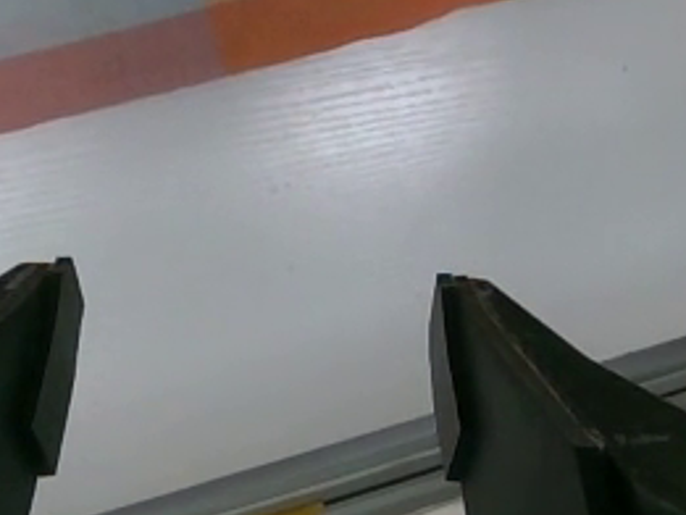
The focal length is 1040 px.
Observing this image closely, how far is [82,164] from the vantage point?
33.2 cm

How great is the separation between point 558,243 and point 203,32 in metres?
0.177

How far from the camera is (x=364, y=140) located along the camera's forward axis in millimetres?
365

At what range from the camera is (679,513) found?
66 millimetres

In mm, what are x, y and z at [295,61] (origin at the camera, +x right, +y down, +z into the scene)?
(-16, -65, 340)

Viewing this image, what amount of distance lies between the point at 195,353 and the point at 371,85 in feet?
0.388

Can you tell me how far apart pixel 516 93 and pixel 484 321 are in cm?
26.9

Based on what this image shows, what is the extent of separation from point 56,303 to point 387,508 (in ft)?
1.075

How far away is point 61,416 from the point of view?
0.492 feet

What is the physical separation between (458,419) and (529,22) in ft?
0.837

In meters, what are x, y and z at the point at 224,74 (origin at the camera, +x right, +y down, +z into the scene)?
(-0.038, -0.059, 0.329)

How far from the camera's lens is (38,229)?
0.337m

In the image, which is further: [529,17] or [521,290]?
[521,290]

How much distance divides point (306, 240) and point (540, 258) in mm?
103

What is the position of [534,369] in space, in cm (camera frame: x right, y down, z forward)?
(1.9, 1.1, 10.6)

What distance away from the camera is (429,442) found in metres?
0.449

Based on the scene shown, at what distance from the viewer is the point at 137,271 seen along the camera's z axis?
0.359 metres

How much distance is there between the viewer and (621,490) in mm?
77

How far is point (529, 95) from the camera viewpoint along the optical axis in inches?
15.04
